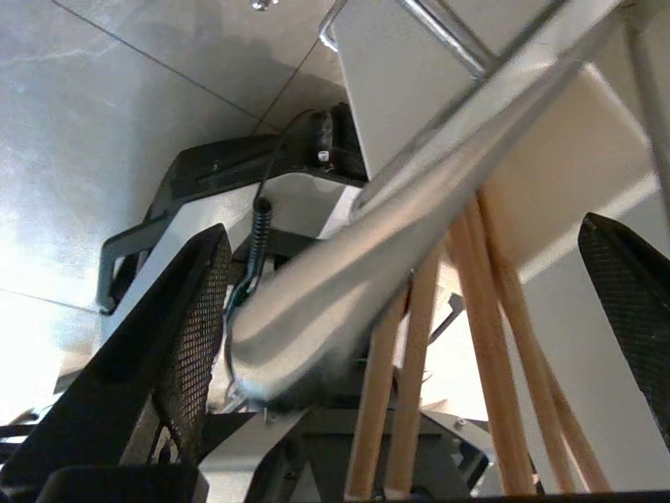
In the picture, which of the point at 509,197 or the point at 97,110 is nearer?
the point at 509,197

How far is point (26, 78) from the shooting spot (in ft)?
2.23

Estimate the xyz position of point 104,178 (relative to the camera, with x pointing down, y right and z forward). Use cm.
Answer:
(-12.5, -39.5, 80.6)

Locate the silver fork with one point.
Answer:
[369, 265]

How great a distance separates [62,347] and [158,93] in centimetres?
72.0

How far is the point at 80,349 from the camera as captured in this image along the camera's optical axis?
112.5cm

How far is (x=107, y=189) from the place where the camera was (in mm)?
823

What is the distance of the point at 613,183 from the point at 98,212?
0.88 metres

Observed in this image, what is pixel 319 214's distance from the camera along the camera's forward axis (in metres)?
0.58

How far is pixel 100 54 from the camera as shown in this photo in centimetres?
66.7

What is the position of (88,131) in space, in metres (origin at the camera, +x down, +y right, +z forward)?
(-0.189, -0.387, 0.743)

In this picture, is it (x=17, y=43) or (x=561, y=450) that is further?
(x=17, y=43)

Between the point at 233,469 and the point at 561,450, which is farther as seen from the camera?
the point at 233,469

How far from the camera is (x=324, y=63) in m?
0.71

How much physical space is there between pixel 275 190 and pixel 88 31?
1.194 ft

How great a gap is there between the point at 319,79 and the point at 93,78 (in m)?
0.33

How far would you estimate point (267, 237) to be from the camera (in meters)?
0.60

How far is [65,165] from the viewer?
2.565 feet
